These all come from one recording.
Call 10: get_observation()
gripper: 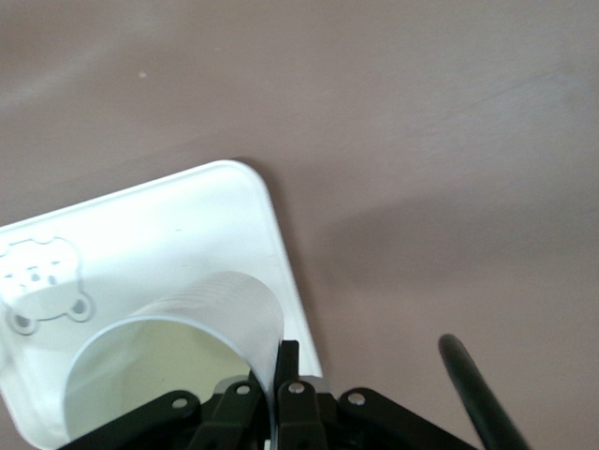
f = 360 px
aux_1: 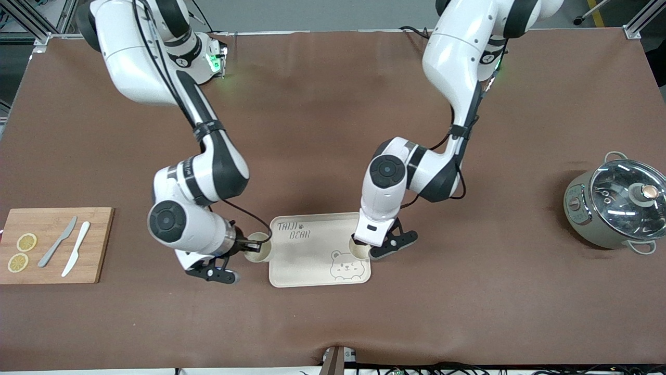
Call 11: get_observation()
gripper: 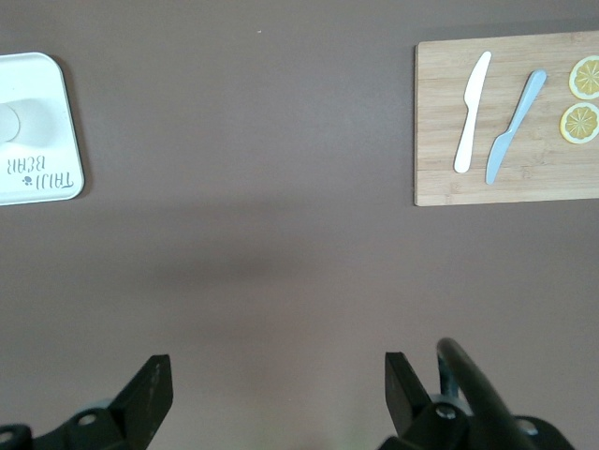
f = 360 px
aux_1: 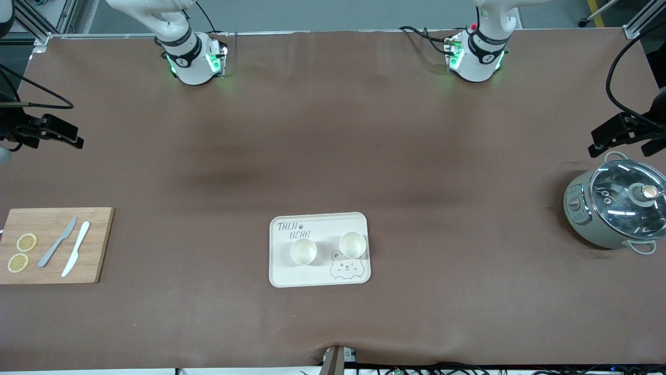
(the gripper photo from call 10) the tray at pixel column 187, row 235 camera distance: 11.9 inches
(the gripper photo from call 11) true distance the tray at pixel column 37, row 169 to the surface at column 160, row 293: 10.9 inches
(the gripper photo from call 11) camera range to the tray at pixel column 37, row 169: 22.6 inches
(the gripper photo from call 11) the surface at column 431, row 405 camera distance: 4.2 inches
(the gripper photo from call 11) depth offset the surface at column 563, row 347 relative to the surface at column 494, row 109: 3.2 inches
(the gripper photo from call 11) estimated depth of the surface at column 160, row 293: 24.2 inches
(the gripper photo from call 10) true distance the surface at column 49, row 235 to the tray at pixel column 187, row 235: 5.2 inches
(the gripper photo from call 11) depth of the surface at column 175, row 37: 21.1 inches
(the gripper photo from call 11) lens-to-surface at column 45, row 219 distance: 23.4 inches
